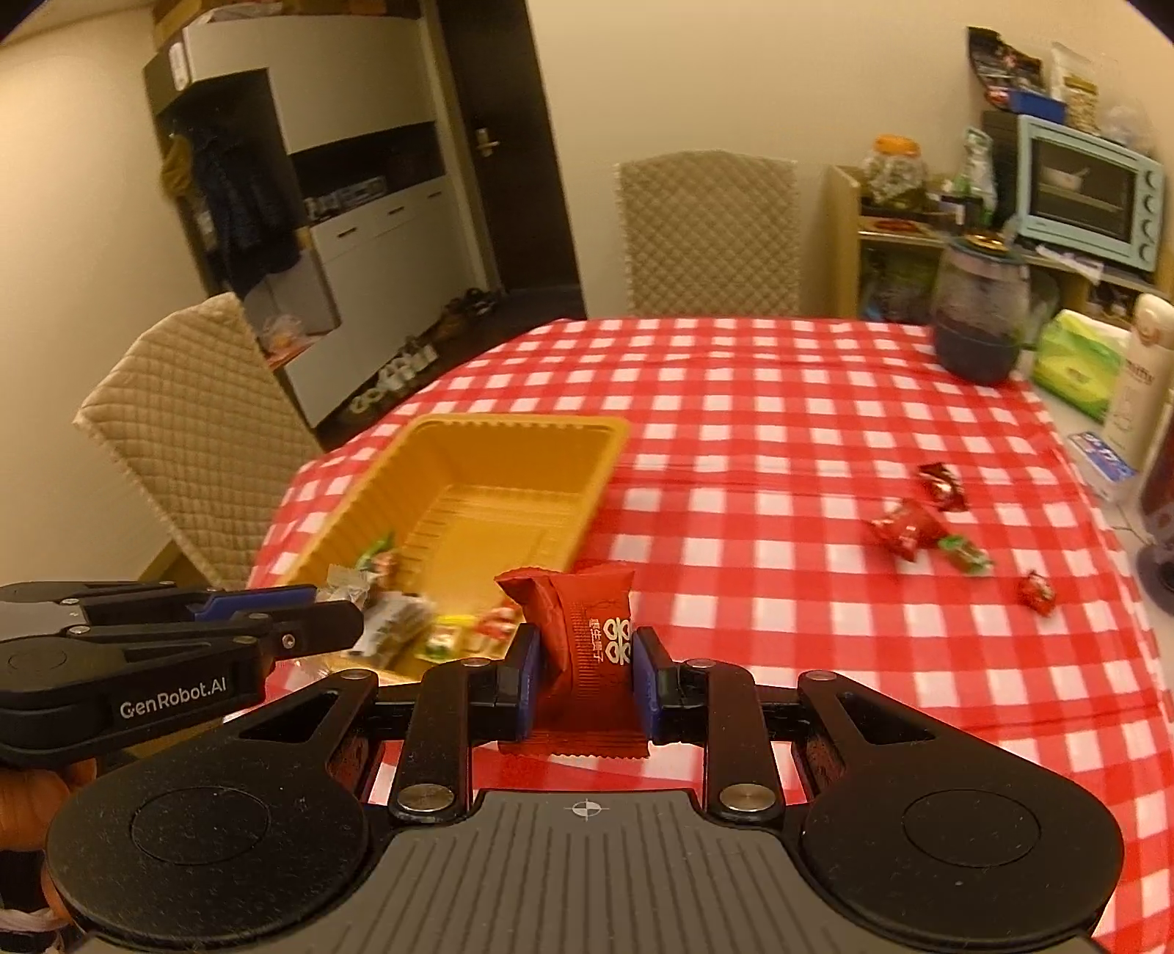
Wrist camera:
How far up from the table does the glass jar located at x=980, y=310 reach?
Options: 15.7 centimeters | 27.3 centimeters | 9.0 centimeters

15.7 centimeters

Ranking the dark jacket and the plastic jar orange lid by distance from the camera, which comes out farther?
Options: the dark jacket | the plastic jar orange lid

the dark jacket

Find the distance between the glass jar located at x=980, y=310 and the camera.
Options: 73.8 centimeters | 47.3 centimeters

47.3 centimeters

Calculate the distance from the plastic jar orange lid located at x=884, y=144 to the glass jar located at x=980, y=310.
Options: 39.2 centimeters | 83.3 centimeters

83.3 centimeters

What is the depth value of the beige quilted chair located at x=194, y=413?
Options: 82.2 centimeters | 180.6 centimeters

82.2 centimeters

